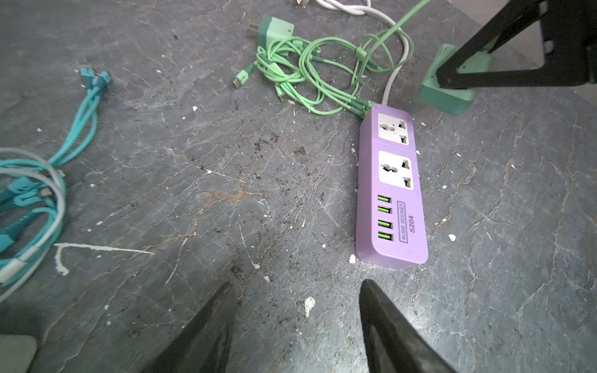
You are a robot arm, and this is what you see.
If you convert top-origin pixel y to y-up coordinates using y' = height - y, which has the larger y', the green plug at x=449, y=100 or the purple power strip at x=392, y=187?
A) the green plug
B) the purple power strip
A
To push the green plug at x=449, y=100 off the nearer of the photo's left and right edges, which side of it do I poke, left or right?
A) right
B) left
B
